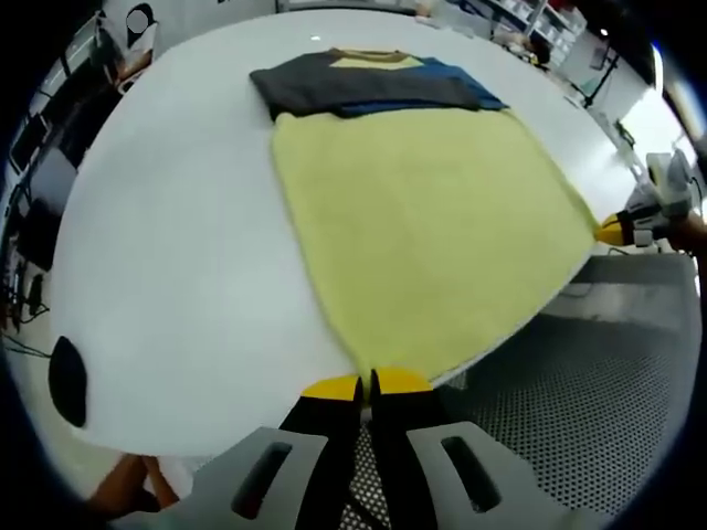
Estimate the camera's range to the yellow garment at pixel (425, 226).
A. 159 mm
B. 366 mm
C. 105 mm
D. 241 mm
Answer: A. 159 mm
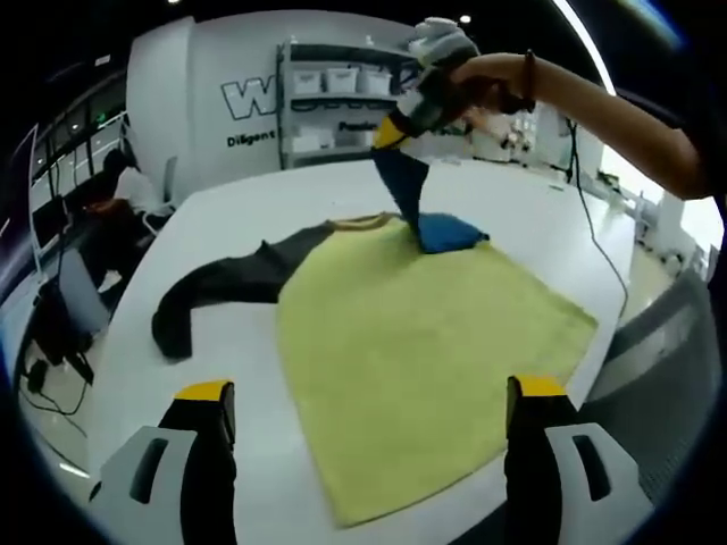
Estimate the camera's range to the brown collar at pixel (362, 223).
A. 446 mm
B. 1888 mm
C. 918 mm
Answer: A. 446 mm
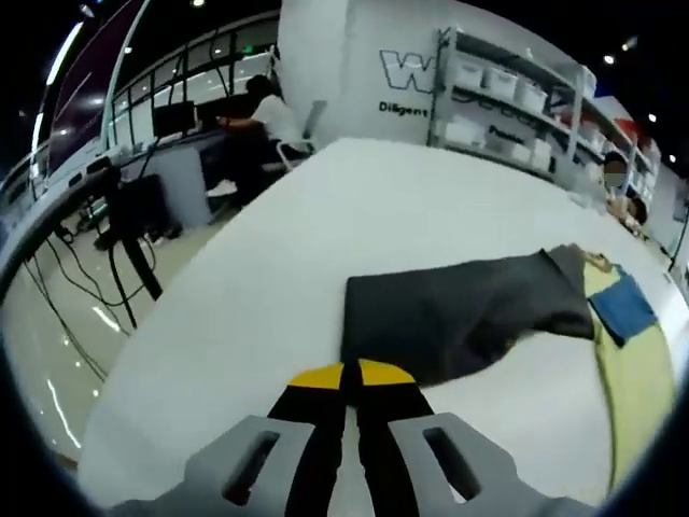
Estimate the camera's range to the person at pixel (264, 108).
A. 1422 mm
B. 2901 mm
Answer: A. 1422 mm
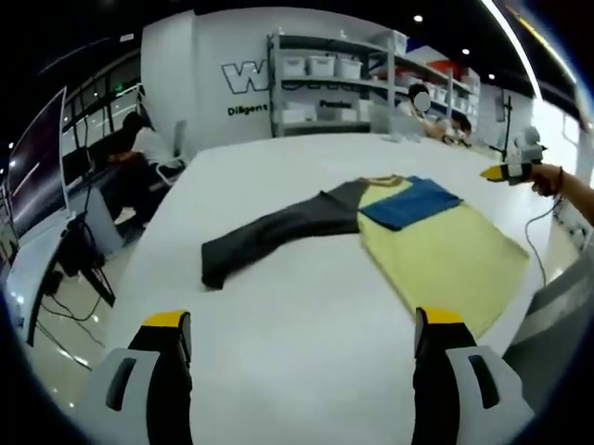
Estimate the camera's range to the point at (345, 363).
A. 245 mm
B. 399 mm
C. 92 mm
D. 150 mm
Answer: D. 150 mm
